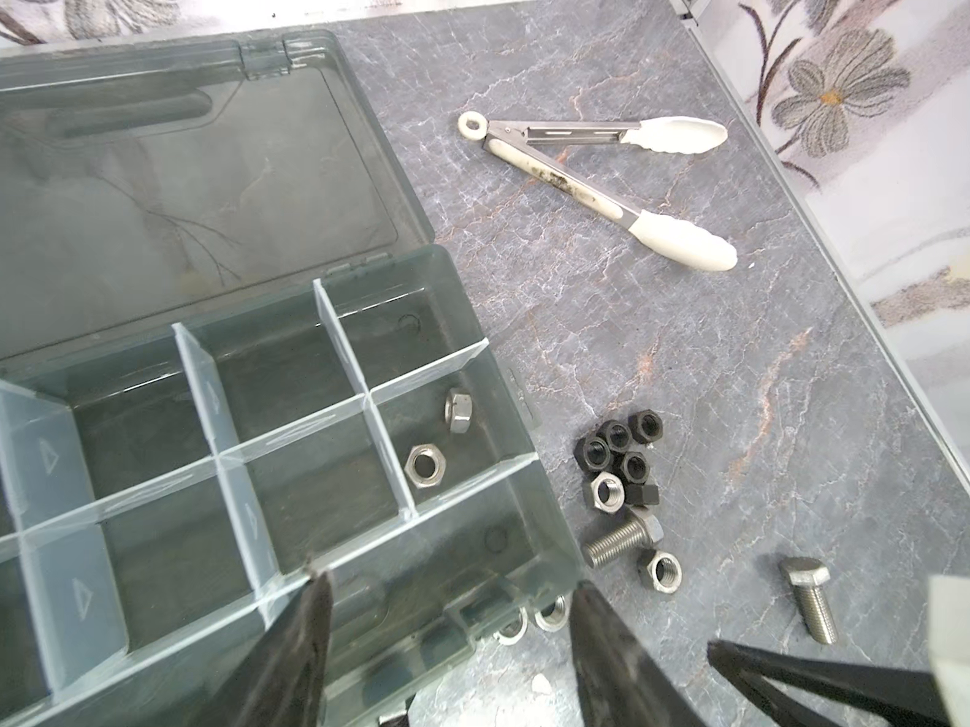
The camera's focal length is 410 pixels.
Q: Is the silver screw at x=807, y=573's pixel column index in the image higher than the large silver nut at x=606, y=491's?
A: Yes
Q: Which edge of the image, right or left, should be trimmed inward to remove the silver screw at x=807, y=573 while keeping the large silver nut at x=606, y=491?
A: Right
